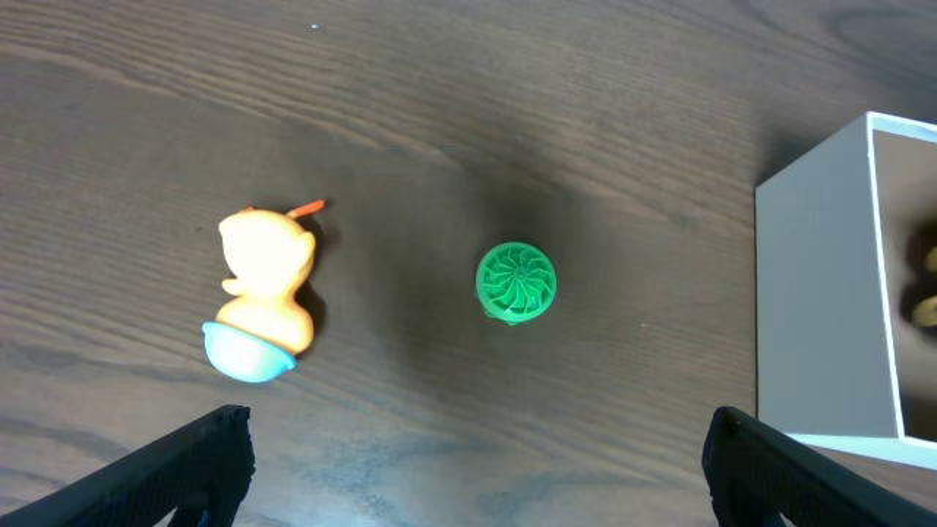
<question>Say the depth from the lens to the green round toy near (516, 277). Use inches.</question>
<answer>about 11.8 inches</answer>
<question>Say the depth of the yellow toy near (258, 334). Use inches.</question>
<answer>about 10.3 inches</answer>
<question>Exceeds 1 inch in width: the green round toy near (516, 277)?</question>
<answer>yes</answer>
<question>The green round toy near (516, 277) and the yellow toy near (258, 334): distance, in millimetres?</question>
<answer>about 154 millimetres</answer>
